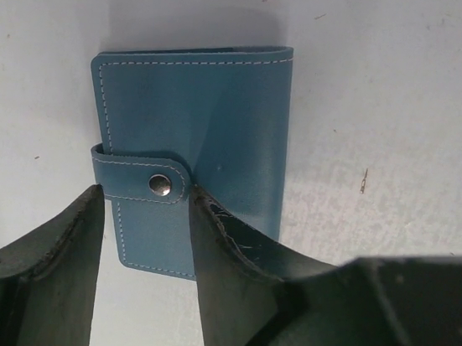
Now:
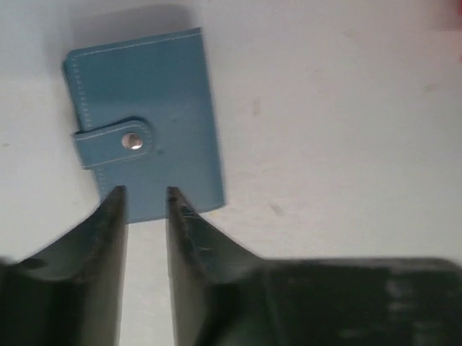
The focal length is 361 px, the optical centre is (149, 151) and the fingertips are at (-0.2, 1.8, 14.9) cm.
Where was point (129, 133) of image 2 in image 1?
[160, 174]
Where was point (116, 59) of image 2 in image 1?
[155, 78]
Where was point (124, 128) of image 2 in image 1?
[155, 166]
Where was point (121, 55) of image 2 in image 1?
[164, 72]
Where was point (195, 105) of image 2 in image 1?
[256, 155]
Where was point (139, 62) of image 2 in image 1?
[186, 86]
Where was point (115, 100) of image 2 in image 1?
[148, 125]
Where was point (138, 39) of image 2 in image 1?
[190, 56]
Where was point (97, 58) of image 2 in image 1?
[130, 71]
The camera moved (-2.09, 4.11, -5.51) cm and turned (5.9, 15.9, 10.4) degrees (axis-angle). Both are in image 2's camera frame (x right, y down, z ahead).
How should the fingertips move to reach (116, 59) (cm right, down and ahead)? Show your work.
Same point in image 1: (155, 78)
Lens distortion: small
Without the rotation = (155, 78) rotated by (-5.9, -15.9, -10.4) degrees = (43, 123)
Shift in x = 43 - 116 = -73 px
Pixels from centre = 43 - 149 = -106 px
Depth = (focal length * move right - pixels from centre * move ahead) / shift = (361 * (-2.09) - (-106) * (-5.51)) / (-73) = (-754.49 - 584.06) / (-73) = -1338.55 / (-73) = 18.3 cm
Right of the camera = (x - centre x) * depth / focal length = (116 - 149) * 18.3 / 361 = -1.7 cm
Down from the camera = (y - centre y) * depth / focal length = (59 - 151) * 18.3 / 361 = -4.7 cm
Offset = (right, down, depth) - fingertips = (-1.7, -4.7, 18.3) - (-0.2, 1.8, 14.9) = (-1.5, -6.5, 3.4) cm
Between the fingers? no
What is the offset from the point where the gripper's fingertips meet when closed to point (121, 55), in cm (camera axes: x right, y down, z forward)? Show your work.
Same point in image 1: (164, 72)
Lens distortion: small
Without the rotation = (164, 72) rotated by (-5.9, -15.9, -10.4) degrees = (52, 116)
Shift in x = 52 - 121 = -69 px
Pixels from centre = 52 - 149 = -97 px
Depth = (focal length * move right - pixels from centre * move ahead) / shift = (361 * (-2.09) - (-97) * (-5.51)) / (-69) = (-754.49 - 534.47) / (-69) = -1288.96 / (-69) = 18.7 cm
Right of the camera = (x - centre x) * depth / focal length = (121 - 149) * 18.7 / 361 = -1.5 cm
Down from the camera = (y - centre y) * depth / focal length = (55 - 151) * 18.7 / 361 = -5.0 cm
Offset = (right, down, depth) - fingertips = (-1.5, -5.0, 18.7) - (-0.2, 1.8, 14.9) = (-1.3, -6.8, 3.8) cm
Between the fingers? no
